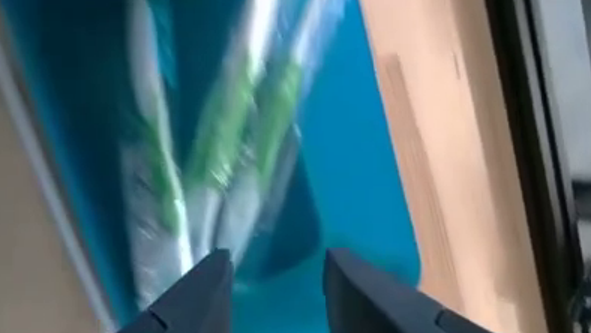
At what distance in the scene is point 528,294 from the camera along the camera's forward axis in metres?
0.344

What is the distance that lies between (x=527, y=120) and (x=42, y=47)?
0.280 meters

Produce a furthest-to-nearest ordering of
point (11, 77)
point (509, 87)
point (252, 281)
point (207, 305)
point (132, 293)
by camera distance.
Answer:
point (509, 87) → point (252, 281) → point (132, 293) → point (11, 77) → point (207, 305)

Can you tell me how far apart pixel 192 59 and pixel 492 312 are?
25.1cm

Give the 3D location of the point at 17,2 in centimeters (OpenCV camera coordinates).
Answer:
(-9.2, -5.4, 15.2)

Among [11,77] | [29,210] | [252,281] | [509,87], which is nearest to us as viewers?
[11,77]

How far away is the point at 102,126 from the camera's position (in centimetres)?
21.5

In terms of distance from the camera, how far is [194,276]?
0.282ft

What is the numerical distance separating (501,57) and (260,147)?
0.629ft

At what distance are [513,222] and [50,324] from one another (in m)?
0.284

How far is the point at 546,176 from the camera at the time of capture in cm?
32.6

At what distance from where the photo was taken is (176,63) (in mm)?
227

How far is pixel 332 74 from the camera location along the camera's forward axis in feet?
0.703

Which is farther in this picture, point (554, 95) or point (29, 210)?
point (554, 95)

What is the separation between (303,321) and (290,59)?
0.374ft

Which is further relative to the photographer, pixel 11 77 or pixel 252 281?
pixel 252 281

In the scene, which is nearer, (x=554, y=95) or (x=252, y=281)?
(x=252, y=281)

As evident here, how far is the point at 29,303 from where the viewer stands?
202 mm

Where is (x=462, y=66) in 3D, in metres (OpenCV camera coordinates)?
(0.099, -0.060, 0.308)

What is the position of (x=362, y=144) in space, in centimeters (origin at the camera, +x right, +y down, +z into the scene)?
(2.9, -0.9, 22.1)

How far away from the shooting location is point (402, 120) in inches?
11.45

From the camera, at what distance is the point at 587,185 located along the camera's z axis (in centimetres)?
37.2

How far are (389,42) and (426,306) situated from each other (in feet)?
0.749
